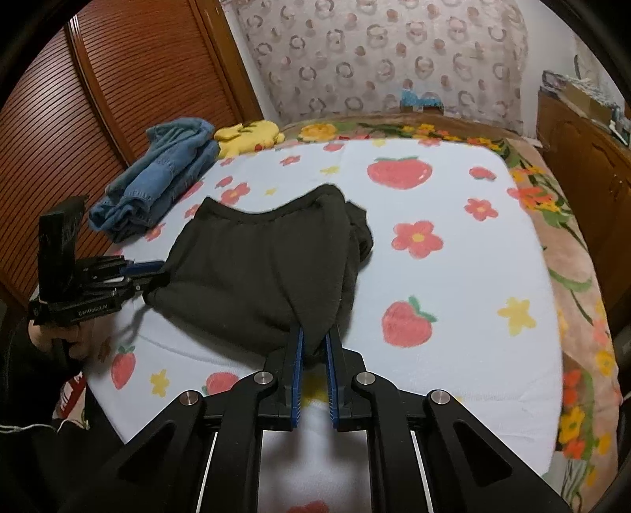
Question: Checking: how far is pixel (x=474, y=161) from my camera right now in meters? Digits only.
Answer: 0.223

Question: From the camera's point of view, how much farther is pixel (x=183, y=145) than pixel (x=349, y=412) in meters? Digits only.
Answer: 0.263

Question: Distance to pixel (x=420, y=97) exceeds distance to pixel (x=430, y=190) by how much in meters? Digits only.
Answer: 1.067

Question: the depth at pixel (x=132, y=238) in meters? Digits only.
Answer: 0.326

